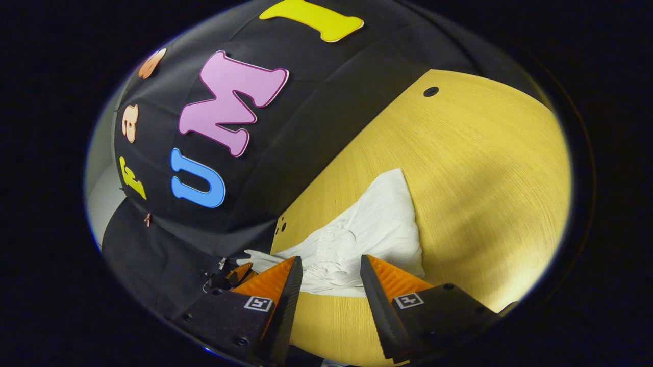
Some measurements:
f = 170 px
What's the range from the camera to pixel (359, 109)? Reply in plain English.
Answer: Depth: 18.5 in.
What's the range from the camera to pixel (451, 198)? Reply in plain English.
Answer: Depth: 7.1 in.
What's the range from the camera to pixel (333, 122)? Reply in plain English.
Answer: Depth: 19.2 in.
